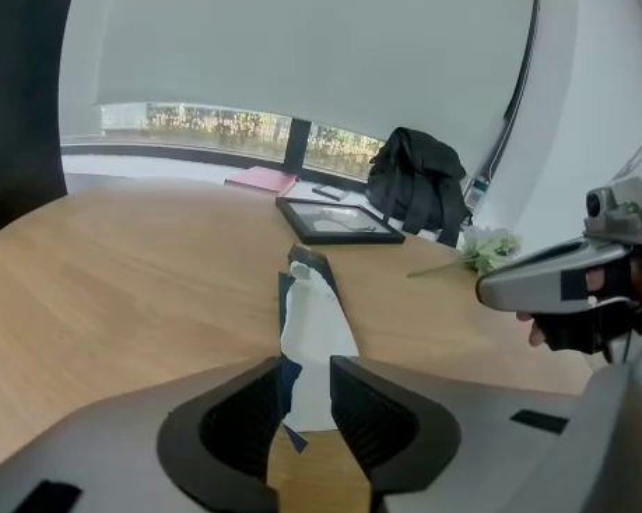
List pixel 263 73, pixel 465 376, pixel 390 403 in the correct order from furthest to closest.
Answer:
pixel 263 73 → pixel 465 376 → pixel 390 403

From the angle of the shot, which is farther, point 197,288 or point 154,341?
point 197,288

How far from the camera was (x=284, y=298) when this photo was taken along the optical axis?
165mm

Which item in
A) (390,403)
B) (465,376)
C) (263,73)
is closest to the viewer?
(390,403)

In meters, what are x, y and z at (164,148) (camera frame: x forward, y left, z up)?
(0.715, 0.670, 0.471)

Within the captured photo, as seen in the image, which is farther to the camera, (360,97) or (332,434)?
(360,97)

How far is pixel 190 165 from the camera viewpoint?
27.81 inches

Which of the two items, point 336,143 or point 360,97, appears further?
point 336,143

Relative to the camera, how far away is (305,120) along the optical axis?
684 millimetres

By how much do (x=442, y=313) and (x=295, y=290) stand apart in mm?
179

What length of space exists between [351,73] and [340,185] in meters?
0.432

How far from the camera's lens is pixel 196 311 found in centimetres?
14.8

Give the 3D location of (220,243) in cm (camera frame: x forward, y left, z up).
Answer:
(23.2, 11.8, 1.5)

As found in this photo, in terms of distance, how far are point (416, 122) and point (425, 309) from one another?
2.590 feet

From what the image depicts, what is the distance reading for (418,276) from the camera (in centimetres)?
28.9

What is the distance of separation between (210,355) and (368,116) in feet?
2.750

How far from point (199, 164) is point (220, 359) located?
2.856 feet

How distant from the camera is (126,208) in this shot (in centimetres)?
23.9

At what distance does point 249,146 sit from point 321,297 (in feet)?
2.909

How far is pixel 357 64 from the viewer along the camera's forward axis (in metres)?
0.568

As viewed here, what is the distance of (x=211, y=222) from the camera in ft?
0.876

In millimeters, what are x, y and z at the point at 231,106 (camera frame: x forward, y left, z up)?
(593, 298, 514)

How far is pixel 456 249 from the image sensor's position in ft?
1.414
